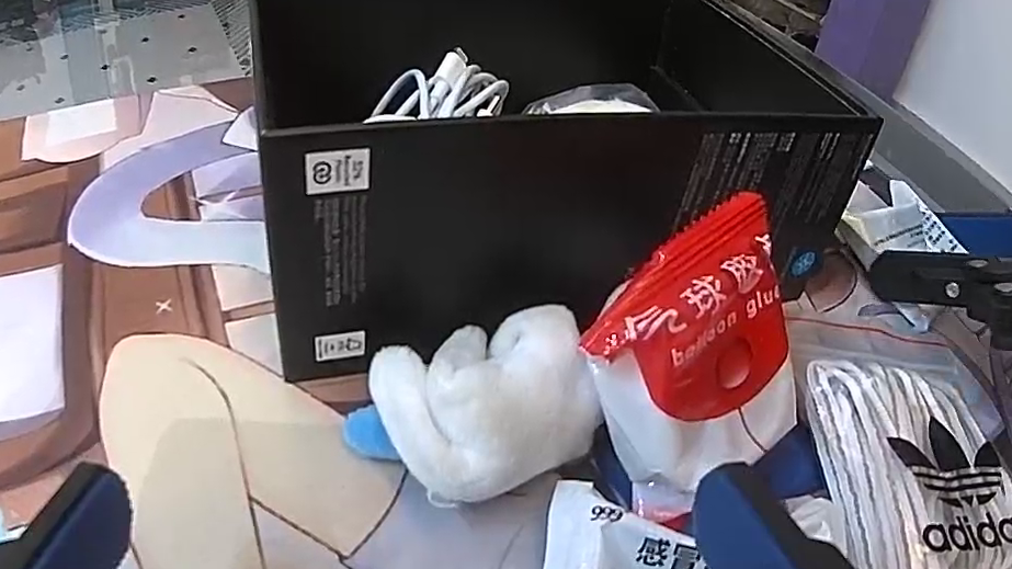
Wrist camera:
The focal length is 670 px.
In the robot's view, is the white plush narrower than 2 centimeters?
nope
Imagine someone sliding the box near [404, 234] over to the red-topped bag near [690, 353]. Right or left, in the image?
right
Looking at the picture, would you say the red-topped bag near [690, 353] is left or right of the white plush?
right
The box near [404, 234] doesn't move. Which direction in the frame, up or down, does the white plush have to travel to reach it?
up
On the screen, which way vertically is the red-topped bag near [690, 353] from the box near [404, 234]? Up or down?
down
